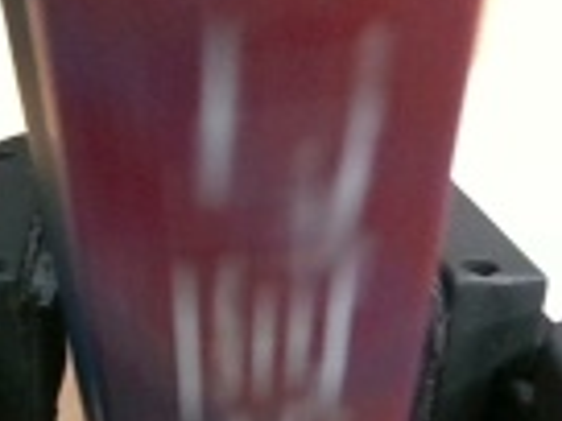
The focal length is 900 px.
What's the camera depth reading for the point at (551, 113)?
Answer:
About 0.324 metres
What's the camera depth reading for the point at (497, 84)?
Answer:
About 0.337 metres
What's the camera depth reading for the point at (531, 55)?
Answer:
About 0.324 metres
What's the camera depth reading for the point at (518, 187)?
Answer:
About 0.289 metres
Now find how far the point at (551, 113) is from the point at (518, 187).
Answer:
About 0.048 metres
